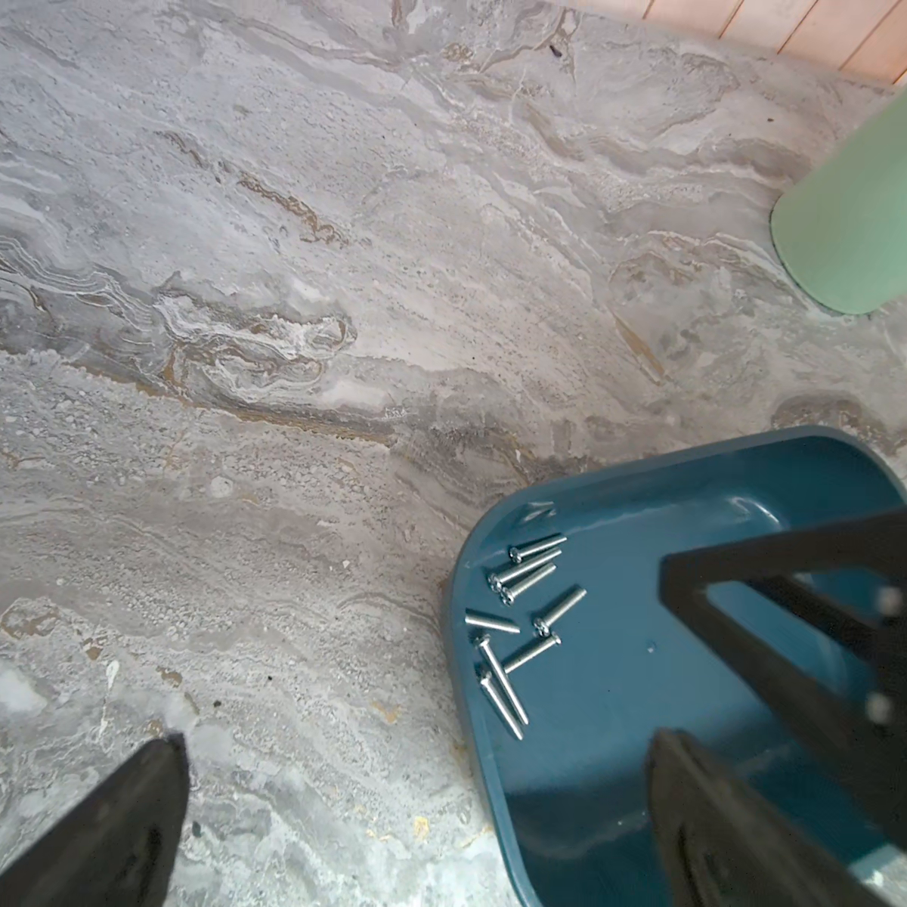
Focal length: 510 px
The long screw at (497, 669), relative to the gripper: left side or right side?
right
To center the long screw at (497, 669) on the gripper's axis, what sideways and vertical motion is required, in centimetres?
right by 3.9 centimeters / down by 10.5 centimeters
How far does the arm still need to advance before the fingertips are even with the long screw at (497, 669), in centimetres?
11.4 centimeters
